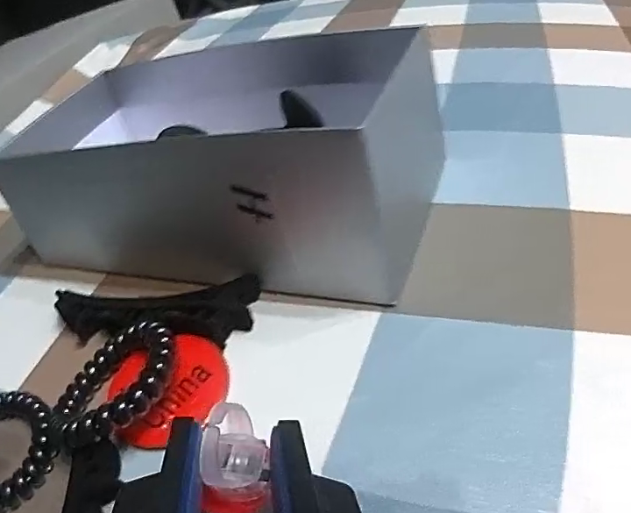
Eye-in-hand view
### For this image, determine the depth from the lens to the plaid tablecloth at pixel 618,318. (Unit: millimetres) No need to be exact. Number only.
152

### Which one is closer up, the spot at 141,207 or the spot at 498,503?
spot at 498,503

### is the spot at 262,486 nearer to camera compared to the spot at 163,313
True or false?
true

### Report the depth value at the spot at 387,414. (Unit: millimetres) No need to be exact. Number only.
146

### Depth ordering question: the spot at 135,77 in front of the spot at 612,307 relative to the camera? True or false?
false

